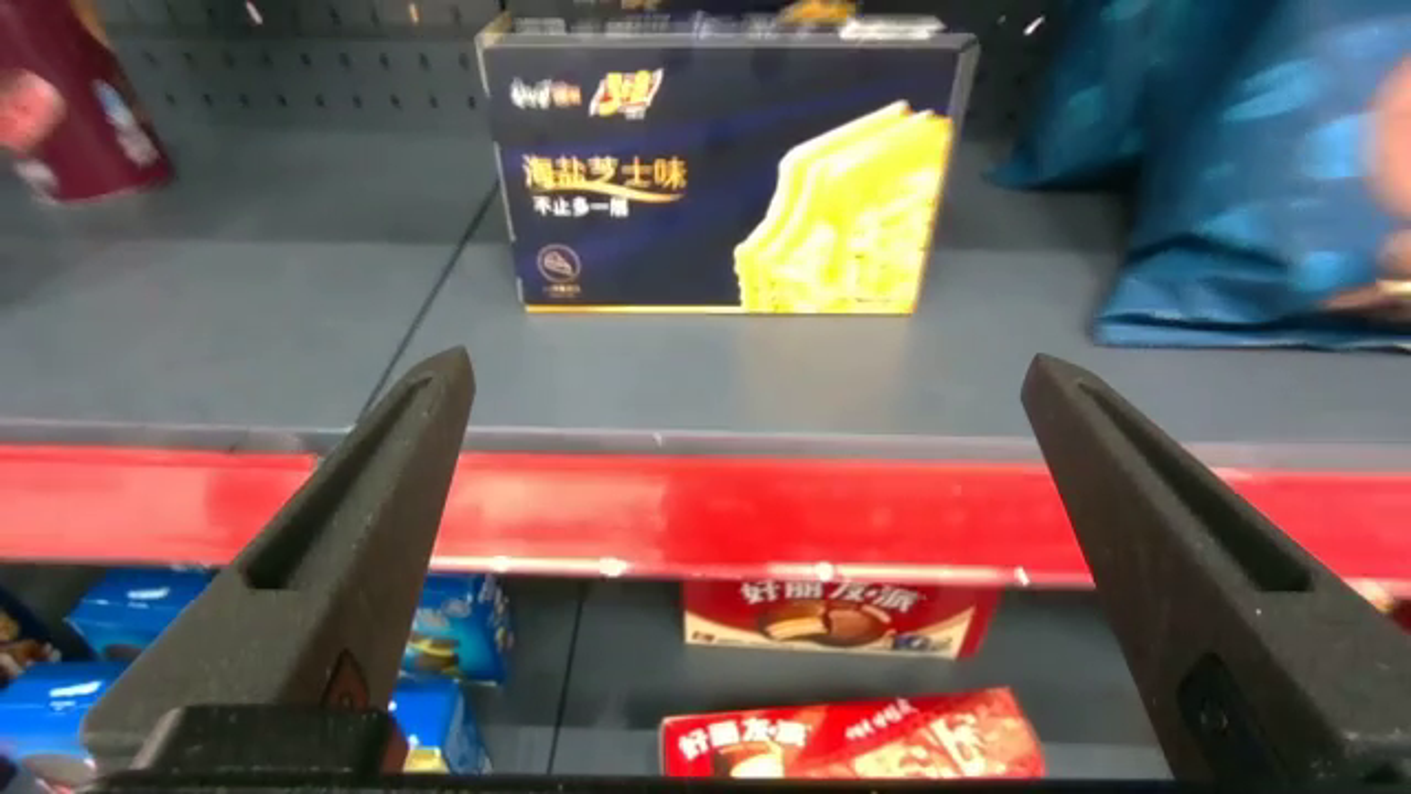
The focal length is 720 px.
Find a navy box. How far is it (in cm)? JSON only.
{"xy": [728, 179], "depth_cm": 26.9}
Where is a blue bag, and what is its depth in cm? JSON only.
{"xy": [1235, 179], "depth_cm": 26.6}
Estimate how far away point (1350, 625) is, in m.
0.072
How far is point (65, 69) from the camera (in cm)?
35.9
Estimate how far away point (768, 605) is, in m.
0.613
